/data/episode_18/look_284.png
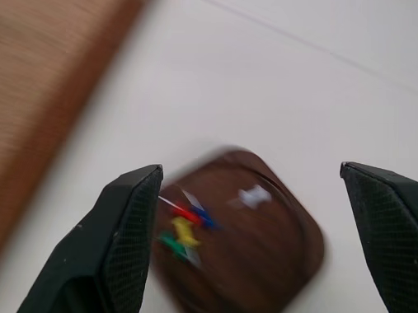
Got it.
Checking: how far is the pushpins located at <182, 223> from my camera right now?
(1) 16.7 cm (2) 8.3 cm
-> (1) 16.7 cm
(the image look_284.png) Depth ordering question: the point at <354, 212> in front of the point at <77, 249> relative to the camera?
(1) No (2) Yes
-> (1) No
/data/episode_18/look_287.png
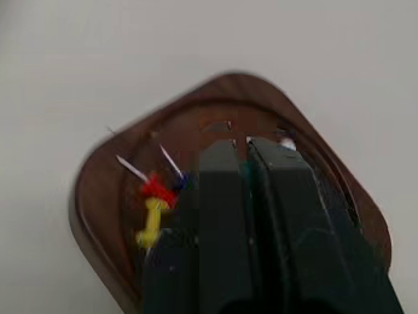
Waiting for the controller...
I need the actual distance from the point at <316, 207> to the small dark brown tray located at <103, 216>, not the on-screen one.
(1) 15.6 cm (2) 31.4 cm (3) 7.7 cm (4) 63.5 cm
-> (3) 7.7 cm
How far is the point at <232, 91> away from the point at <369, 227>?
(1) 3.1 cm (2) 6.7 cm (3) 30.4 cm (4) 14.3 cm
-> (2) 6.7 cm
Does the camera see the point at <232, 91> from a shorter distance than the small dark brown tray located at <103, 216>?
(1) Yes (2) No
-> (2) No
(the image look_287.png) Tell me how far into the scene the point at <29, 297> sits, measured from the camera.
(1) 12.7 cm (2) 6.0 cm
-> (1) 12.7 cm
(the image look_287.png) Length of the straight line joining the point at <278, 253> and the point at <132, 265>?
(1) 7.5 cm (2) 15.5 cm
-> (1) 7.5 cm
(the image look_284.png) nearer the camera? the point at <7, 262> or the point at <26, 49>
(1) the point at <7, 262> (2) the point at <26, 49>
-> (1) the point at <7, 262>
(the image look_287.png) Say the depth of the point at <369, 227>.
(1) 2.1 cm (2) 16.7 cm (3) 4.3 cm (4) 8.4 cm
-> (2) 16.7 cm
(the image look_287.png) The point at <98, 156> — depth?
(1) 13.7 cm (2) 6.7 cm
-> (1) 13.7 cm
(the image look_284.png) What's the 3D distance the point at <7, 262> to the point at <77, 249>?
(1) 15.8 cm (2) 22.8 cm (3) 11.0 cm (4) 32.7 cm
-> (3) 11.0 cm
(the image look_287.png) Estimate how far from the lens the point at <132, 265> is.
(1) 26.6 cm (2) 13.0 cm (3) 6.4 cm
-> (2) 13.0 cm
